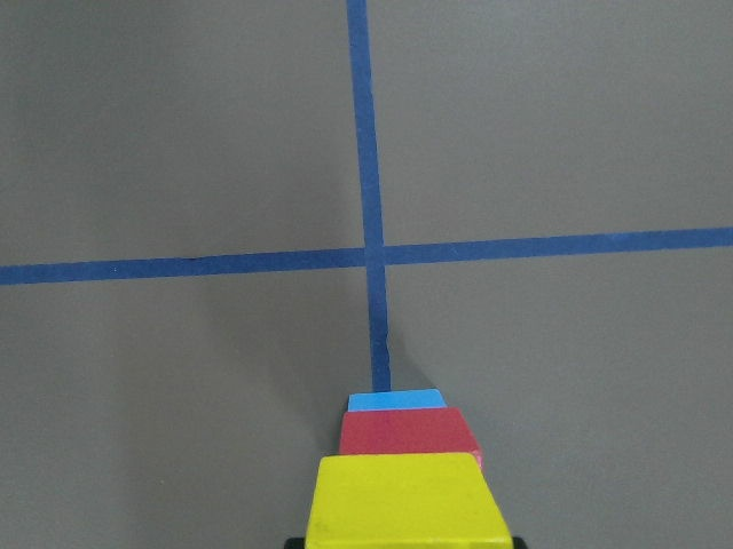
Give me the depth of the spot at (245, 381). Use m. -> Looks like 0.284 metres.
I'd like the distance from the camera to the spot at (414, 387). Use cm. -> That's 28.4 centimetres.
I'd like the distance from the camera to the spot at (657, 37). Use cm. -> About 26.8 centimetres from the camera.
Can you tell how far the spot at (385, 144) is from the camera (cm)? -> That's 27.3 centimetres.
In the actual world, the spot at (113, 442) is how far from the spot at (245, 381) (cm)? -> Around 8.0 centimetres.
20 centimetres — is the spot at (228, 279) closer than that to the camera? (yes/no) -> No
